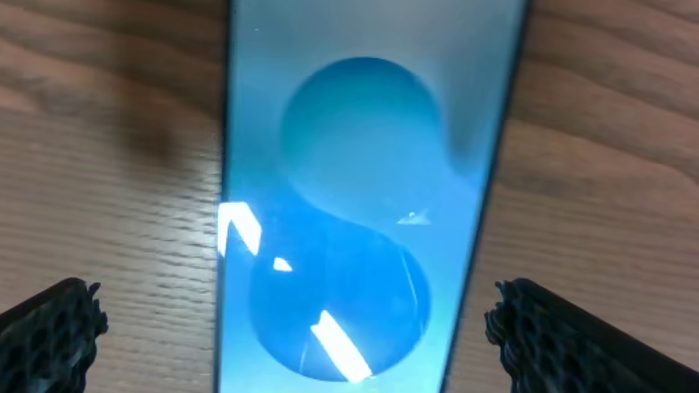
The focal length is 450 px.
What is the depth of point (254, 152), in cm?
12.2
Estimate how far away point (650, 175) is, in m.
0.132
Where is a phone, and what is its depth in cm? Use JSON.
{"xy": [378, 24], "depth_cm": 11.1}
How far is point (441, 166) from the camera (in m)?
0.122
